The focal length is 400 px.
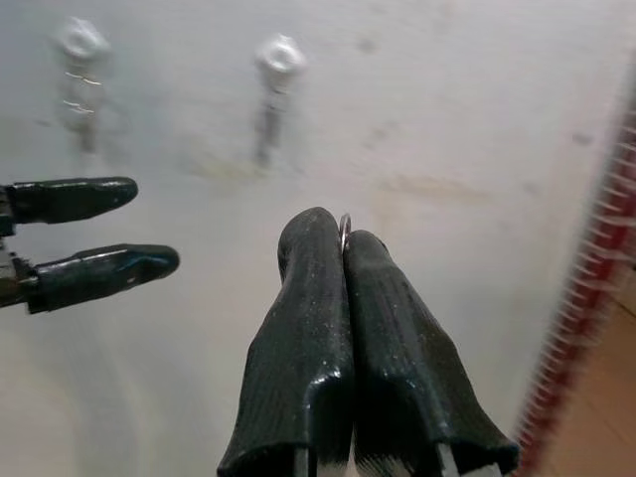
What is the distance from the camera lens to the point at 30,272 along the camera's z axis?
203mm

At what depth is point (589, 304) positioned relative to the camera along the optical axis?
23.39 inches

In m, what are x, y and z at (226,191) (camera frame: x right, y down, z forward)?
(-0.130, -0.060, 0.576)

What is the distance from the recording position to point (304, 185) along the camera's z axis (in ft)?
1.89

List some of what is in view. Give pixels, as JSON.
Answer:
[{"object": "thin metal key ring", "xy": [344, 228]}]

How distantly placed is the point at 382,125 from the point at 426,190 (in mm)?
115

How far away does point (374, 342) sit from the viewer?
0.06 m

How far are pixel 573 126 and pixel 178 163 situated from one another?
0.55 meters

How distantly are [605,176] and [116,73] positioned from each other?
66.3 cm

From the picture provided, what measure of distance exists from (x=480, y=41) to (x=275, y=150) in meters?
0.30

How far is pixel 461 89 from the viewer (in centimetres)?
53.8

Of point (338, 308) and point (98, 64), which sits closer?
point (338, 308)

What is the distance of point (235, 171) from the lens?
566 millimetres

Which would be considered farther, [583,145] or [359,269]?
[583,145]

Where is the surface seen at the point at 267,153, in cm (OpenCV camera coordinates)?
(-6.8, -11.0, 55.7)

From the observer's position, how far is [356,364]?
6.2 cm

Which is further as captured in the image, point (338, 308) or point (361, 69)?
point (361, 69)

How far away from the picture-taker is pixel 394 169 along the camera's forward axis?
0.57 m
